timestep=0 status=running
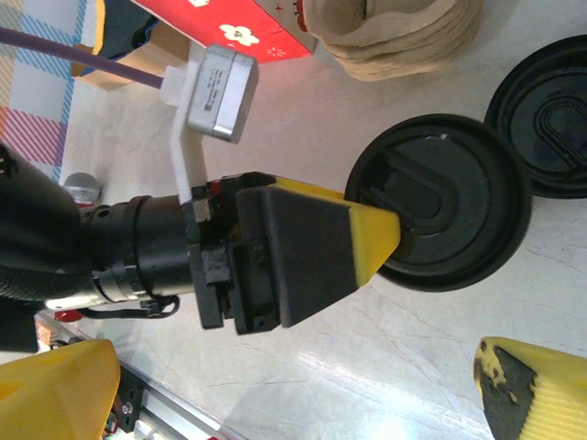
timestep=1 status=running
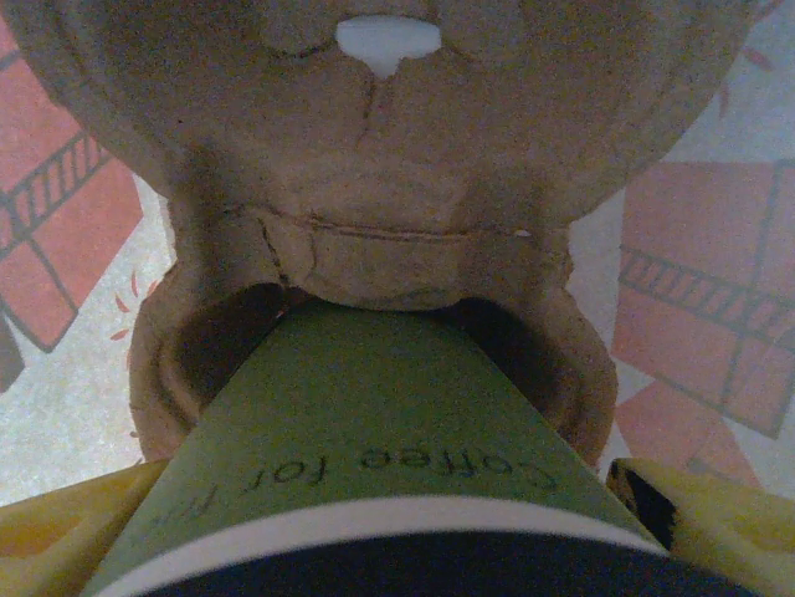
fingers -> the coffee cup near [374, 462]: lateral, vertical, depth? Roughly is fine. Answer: About 3mm left, 31mm up and 26mm back.
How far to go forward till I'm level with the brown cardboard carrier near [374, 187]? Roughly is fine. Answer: 21mm in the pointing direction.
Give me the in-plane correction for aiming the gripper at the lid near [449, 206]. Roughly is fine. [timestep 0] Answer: Translate 72mm right and 5mm up.
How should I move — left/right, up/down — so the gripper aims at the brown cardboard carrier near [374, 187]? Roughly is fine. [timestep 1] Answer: Roughly 5mm left and 52mm up.
